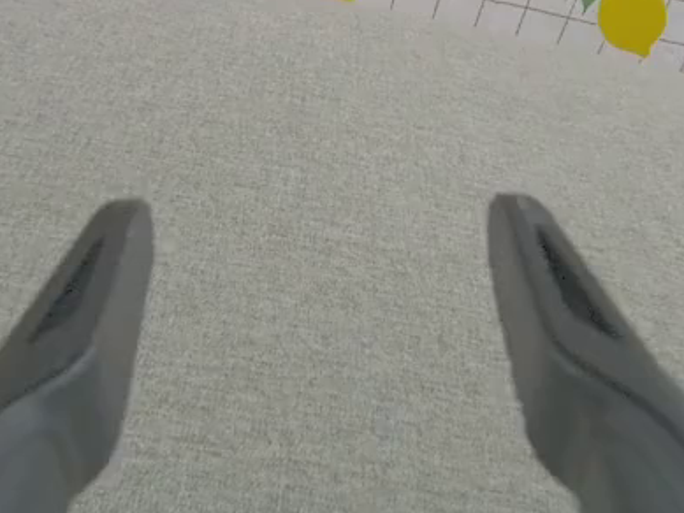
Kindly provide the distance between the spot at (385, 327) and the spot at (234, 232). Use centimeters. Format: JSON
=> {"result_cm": 5.9}
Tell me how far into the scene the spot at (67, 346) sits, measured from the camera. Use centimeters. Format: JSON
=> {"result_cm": 8.8}
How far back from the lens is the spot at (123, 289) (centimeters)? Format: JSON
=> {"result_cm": 10.0}
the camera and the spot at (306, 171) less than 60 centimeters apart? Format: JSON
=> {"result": true}
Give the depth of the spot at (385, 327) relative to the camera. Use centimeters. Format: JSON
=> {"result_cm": 26.6}
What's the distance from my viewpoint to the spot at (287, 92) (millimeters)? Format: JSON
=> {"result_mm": 355}
